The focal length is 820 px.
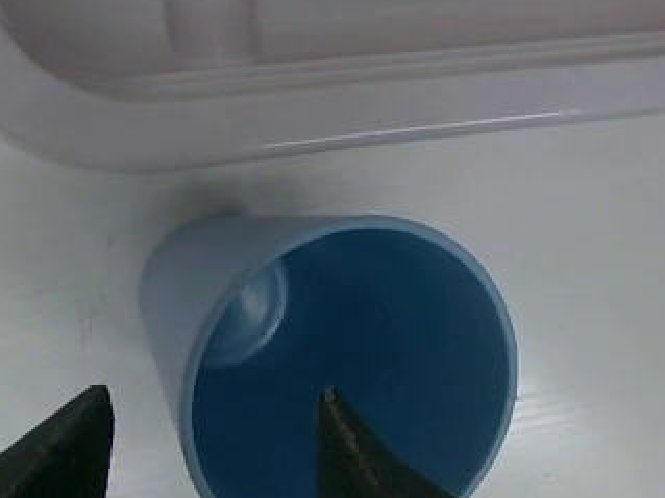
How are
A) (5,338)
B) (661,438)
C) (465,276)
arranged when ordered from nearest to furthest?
1. (465,276)
2. (5,338)
3. (661,438)

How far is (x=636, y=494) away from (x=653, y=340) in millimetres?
78

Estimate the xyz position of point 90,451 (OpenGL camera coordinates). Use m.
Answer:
(-0.037, -0.031, -0.120)

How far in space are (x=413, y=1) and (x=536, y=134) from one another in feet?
0.259

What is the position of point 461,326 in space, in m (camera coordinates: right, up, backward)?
(0.034, -0.021, -0.223)

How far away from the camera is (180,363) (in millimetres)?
180

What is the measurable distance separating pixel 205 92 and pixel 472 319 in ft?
0.297

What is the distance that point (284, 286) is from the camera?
1.029 ft

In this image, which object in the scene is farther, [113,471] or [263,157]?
[113,471]

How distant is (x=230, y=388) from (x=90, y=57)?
125mm

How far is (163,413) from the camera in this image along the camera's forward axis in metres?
0.306

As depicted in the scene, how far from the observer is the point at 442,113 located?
0.208m

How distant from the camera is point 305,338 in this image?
0.992 feet

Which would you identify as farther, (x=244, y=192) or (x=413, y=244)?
(x=244, y=192)

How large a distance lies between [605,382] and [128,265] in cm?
22.8

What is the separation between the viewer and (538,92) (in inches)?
8.55

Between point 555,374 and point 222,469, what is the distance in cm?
21.2

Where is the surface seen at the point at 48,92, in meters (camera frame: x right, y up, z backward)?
(-0.060, 0.033, -0.170)

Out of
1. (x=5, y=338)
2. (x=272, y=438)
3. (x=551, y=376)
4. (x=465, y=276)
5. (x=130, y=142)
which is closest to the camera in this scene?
(x=130, y=142)

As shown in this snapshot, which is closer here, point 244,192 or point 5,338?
point 5,338

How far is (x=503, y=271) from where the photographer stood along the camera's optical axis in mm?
358

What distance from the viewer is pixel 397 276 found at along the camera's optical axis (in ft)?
0.780

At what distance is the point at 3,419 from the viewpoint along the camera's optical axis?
28.1 centimetres
